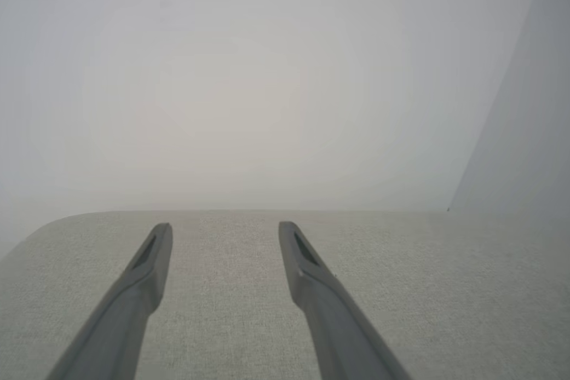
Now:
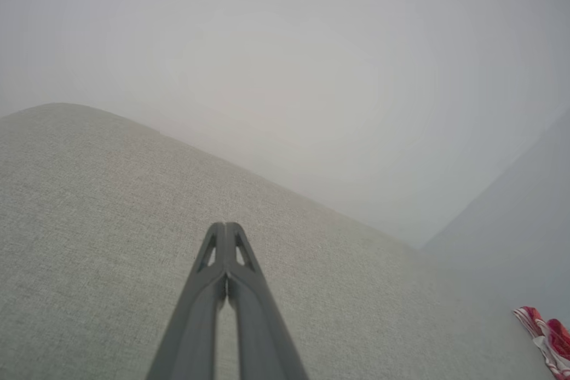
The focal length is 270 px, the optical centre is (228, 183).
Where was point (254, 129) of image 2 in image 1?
[235, 164]
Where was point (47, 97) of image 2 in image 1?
[39, 215]
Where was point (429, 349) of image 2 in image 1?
[492, 336]
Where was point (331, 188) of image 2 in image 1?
[334, 185]
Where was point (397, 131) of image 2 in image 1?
[370, 107]
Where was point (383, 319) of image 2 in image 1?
[429, 324]
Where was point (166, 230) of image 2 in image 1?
[170, 325]
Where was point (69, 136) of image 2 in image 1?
[57, 258]
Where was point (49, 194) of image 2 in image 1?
[47, 334]
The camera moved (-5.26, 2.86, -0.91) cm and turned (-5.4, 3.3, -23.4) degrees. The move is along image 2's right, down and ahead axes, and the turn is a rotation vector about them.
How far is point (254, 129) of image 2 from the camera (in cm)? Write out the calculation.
In image 1: (235, 164)
Lens distortion: small
Without the rotation = (235, 164) rotated by (5.4, -3.3, 23.4) degrees = (232, 140)
Parallax in x = 232 − 254 = -22 px
Pixels from centre = 232 − 228 = 4 px
Depth = (focal length × move right − pixels from centre × move ahead) ÷ parallax = (270 × (-5.26) − 4 × (-0.91)) ÷ (-22) = (-1420.2 − (-3.64)) ÷ (-22) = -1416.56 ÷ (-22) = 64.4 cm
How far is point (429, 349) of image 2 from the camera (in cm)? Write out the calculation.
In image 1: (492, 336)
Lens distortion: too large to triangulate
Depth by eye ≈ 27.4 cm
